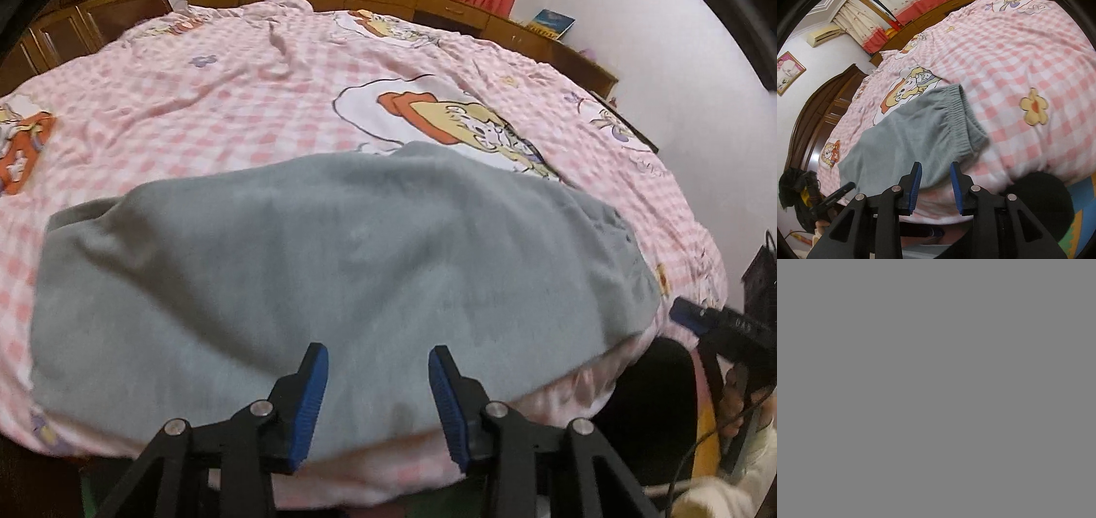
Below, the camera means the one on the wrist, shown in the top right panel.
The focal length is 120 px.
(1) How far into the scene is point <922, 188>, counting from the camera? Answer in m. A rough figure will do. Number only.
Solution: 0.17
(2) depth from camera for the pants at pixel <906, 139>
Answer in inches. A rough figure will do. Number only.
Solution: 9
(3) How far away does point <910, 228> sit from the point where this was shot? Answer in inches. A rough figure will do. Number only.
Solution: 16
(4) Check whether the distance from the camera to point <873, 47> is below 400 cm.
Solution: yes
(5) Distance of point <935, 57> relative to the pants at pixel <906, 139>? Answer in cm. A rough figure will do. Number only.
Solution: 30
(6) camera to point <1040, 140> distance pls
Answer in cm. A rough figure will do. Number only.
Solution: 11
